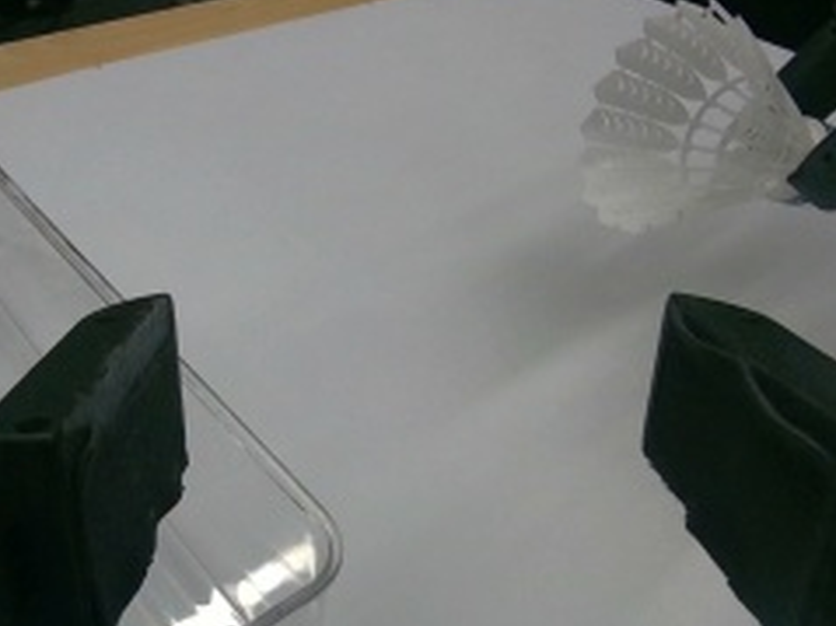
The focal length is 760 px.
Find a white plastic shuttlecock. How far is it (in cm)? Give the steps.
Location: (701, 138)
Endpoints: (671, 17), (712, 208)
Size in the image = sqrt((712 - 671)^2 + (208 - 17)^2) = 195 px
Physical size ≈ 5.7 cm
Depth = focal length * physical size / size in the image = 760 * 5.7 / 195 = 22.2 cm
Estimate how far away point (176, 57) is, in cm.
43.3
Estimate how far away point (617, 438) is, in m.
0.255
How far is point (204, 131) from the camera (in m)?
0.377
